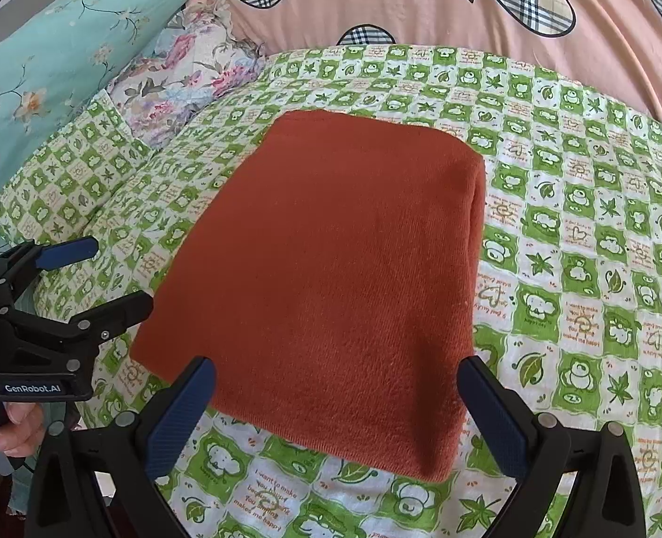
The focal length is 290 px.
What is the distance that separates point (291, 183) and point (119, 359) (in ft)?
0.763

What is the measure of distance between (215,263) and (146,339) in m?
0.085

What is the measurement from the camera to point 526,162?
0.797 ft

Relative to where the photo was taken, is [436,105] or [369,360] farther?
[436,105]

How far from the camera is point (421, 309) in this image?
152mm

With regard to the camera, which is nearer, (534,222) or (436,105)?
(534,222)

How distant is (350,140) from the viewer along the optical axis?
0.841ft

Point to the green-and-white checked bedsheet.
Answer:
[596, 266]

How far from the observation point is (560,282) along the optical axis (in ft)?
0.574

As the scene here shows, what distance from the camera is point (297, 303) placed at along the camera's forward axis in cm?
17.2

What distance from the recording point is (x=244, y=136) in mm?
389

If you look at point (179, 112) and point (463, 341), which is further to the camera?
point (179, 112)

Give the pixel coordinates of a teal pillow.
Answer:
(52,55)

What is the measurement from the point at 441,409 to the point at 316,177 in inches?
7.62

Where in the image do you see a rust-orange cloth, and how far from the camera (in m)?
(333,275), 0.177 m

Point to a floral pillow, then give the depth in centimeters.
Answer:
(183, 78), 45.7 centimeters

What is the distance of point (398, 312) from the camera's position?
0.509 ft

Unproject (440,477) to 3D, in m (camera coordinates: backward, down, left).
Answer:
(-0.109, 0.104, -0.055)

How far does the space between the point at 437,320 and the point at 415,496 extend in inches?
4.21

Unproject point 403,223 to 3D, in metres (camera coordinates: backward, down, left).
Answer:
(-0.185, -0.030, -0.048)

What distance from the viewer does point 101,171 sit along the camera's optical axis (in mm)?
388
